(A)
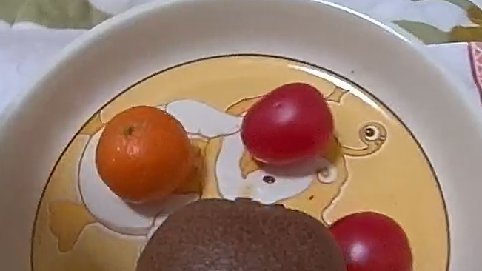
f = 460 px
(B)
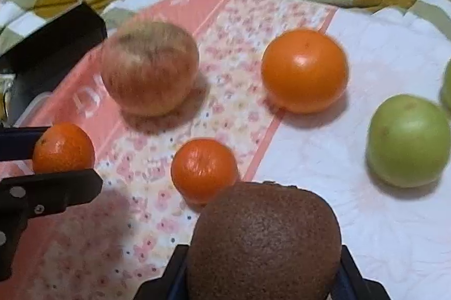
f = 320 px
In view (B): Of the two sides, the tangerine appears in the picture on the right.
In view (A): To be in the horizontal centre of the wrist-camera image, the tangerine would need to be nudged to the right.
